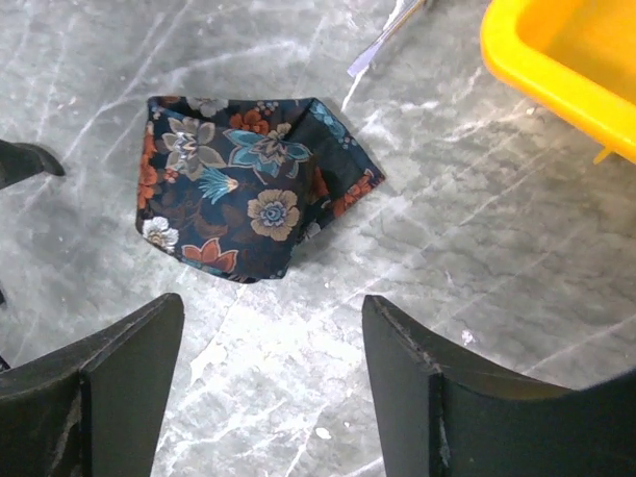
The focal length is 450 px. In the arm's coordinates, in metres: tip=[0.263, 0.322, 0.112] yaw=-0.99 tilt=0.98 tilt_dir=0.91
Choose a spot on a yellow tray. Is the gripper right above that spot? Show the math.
Yellow tray: at (613, 59)
Going straight down, the gripper lands at: (362, 289)
Gap right in the image ≈ 0.112 m
Gap up in the image ≈ 0.102 m
Image right, in the arm's axes = (cos(yaw), sin(yaw)) = (cos(-0.99), sin(-0.99)) = (0.549, -0.836)
Image up, in the arm's axes = (-sin(yaw), cos(yaw)) = (0.836, 0.549)
Move = gap right × image right + gap up × image up = 0.112 × (0.549, -0.836) + 0.102 × (0.836, 0.549) = (0.147, -0.038) m
Target = tip + move = (0.263, 0.322) + (0.147, -0.038) = (0.410, 0.284) m
Length of the move = √(0.147² + (-0.038)²) = 0.152 m
Lined up (within 0.02 m)? 0.152 ≥ 0.02, so no
